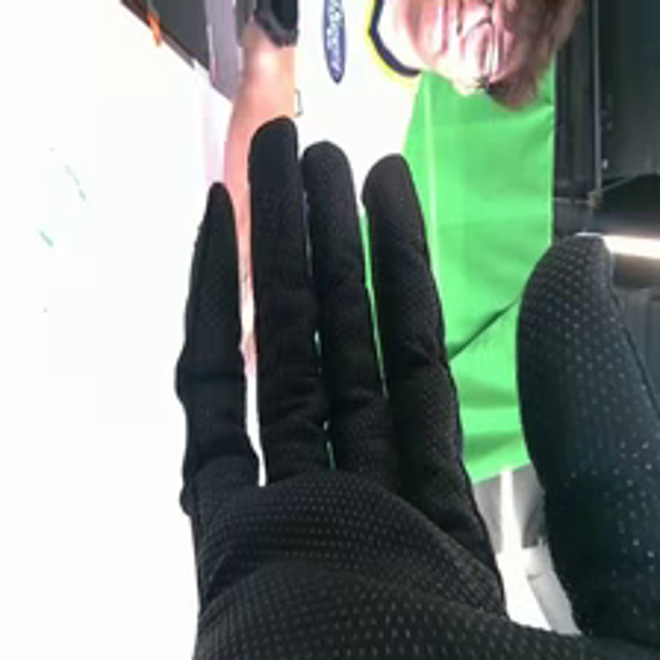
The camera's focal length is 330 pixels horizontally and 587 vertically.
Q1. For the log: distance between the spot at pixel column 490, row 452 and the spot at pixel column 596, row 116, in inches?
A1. Around 79 in.

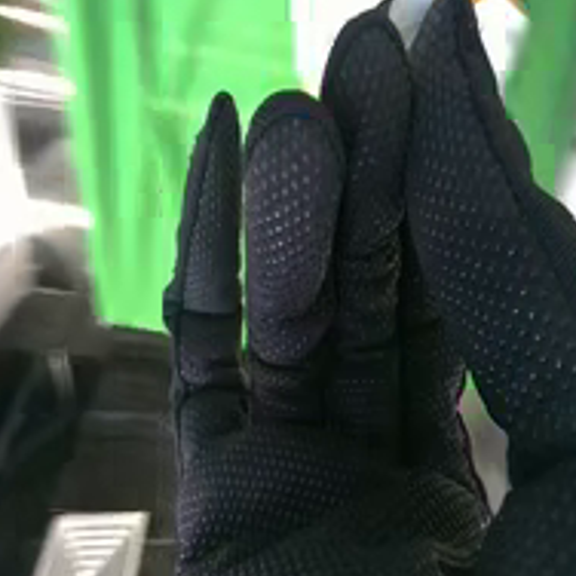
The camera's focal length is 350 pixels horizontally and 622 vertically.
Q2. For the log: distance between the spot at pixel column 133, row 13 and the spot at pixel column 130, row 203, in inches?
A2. Around 16 in.

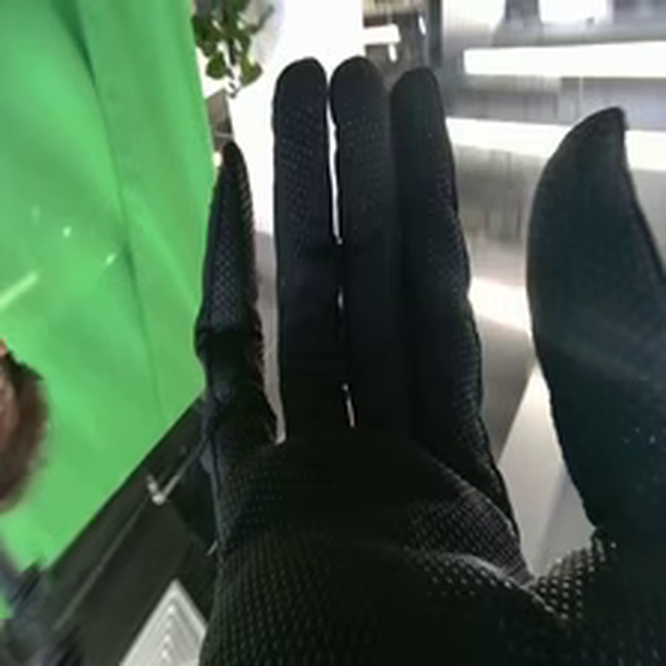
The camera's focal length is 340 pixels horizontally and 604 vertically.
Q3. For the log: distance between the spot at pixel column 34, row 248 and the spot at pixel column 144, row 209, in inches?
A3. Around 13 in.

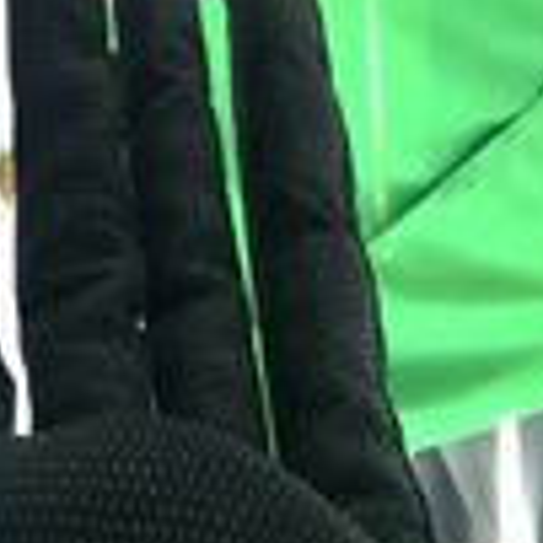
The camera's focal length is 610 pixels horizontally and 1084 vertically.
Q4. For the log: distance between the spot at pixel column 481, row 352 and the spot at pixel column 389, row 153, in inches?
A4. Around 14 in.

